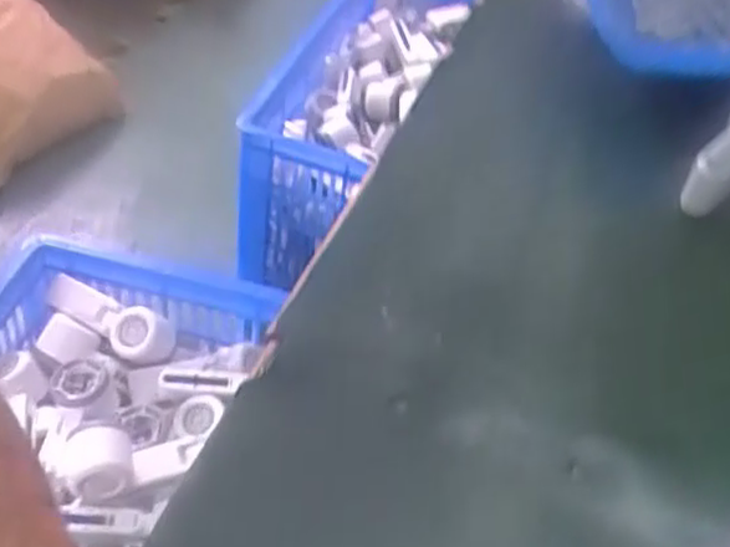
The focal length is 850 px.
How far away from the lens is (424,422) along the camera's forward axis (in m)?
0.460

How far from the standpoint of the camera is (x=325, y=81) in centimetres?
123.0

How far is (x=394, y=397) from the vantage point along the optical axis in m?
0.474

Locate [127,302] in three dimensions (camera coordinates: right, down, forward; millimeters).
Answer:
(-254, 32, 918)

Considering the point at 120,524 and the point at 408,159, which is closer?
the point at 408,159

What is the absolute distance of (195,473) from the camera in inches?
17.77

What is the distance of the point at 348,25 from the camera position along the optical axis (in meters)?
1.289

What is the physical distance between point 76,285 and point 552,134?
21.12 inches

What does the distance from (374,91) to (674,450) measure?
0.810 m

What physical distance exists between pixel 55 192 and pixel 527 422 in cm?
110.5

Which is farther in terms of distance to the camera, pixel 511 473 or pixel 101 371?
pixel 101 371

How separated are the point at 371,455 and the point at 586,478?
118mm

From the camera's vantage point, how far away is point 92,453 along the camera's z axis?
73.5 centimetres

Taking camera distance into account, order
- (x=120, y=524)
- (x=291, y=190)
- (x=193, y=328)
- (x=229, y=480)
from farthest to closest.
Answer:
1. (x=291, y=190)
2. (x=193, y=328)
3. (x=120, y=524)
4. (x=229, y=480)

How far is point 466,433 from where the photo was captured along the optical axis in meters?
0.460

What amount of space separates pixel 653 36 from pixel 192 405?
0.548m

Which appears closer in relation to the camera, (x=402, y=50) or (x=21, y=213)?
(x=402, y=50)

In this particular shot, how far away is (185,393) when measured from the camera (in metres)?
0.864

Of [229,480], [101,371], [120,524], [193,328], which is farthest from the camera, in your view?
[193,328]

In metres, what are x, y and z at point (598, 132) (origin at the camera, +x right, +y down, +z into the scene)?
(0.181, -0.109, 0.654)

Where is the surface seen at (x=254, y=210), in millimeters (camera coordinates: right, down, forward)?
(-157, -89, 1217)

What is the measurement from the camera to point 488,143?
653 millimetres

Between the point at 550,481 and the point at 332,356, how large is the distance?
0.458 feet
